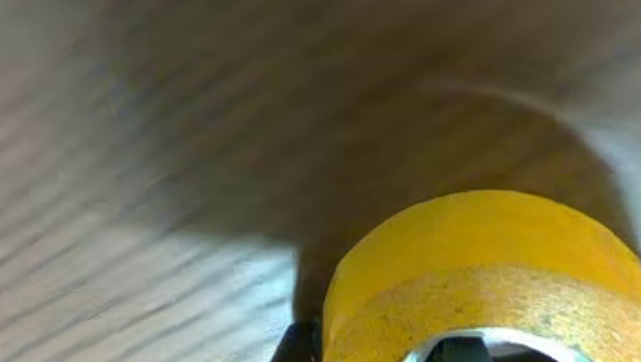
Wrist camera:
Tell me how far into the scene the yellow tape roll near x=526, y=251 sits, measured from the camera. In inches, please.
2.8
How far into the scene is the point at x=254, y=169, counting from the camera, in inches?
3.4
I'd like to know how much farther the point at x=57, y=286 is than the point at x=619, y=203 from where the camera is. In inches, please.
0.8
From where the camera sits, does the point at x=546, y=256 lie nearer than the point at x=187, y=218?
Yes.
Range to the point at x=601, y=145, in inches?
3.0
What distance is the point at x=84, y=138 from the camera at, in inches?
3.5
